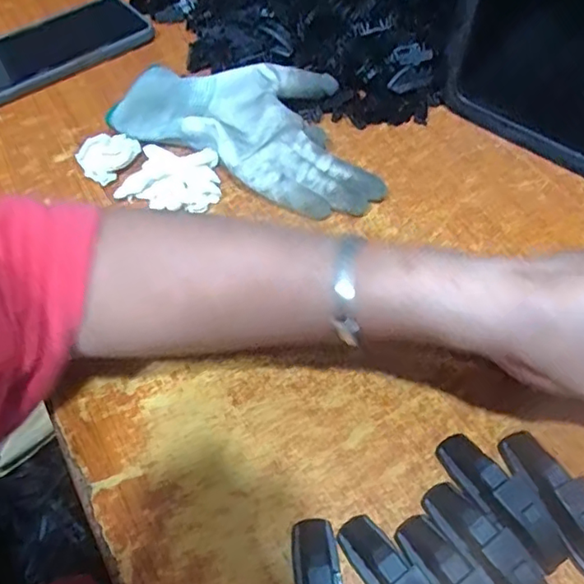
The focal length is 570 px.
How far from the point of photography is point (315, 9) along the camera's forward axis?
0.491m

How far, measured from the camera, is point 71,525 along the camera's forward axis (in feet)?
2.351

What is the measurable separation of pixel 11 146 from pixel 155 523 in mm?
320

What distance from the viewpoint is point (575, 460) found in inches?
12.10

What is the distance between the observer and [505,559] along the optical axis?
25.8 centimetres

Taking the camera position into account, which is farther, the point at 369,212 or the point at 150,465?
the point at 369,212

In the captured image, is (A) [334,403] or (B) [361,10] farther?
(B) [361,10]

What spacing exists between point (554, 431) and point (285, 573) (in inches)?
6.54

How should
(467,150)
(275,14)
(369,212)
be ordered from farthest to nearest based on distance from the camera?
(275,14) > (467,150) > (369,212)

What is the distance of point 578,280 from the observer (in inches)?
9.81

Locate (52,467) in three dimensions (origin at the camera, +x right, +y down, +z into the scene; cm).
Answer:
(-32.4, 23.7, 77.0)

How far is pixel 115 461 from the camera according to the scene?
0.307 metres

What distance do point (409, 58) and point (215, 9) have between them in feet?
0.625

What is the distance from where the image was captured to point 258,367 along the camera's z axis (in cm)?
34.0

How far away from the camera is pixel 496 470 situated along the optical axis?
0.284m

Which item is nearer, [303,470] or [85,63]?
[303,470]

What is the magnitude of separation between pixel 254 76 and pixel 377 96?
0.339 ft

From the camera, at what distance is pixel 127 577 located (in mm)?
274

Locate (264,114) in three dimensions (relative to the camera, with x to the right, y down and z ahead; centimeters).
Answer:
(-2.1, -13.5, 43.5)

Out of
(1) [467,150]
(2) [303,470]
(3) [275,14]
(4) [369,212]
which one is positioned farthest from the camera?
(3) [275,14]

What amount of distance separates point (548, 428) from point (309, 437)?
5.26 inches

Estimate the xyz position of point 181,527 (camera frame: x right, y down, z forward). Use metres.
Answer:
(-0.056, 0.118, 0.286)

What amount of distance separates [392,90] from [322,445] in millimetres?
305
